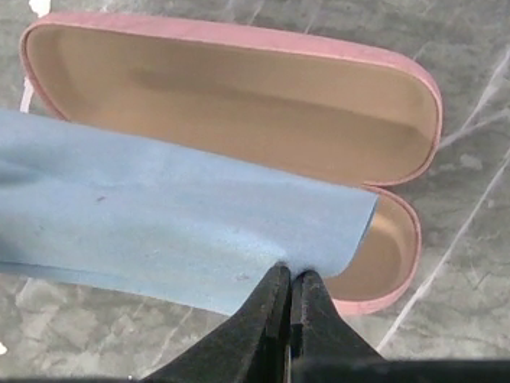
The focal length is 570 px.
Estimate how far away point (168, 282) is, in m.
0.162
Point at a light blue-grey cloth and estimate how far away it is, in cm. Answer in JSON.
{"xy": [64, 201], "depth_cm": 16.4}
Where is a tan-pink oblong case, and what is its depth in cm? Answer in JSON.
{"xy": [321, 107], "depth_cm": 21.1}
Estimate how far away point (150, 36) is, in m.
0.196
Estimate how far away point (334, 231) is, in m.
0.153
